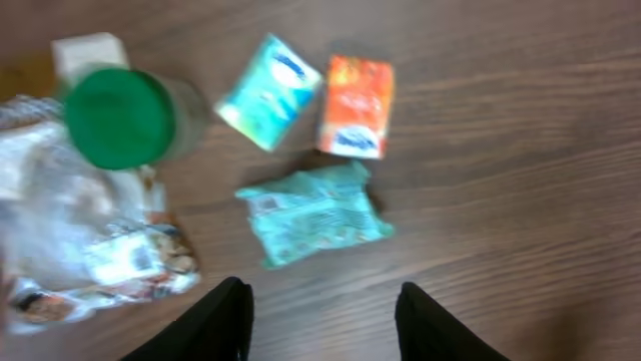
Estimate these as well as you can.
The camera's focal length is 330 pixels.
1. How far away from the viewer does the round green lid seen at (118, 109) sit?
198 mm
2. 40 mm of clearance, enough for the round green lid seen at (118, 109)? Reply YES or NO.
NO
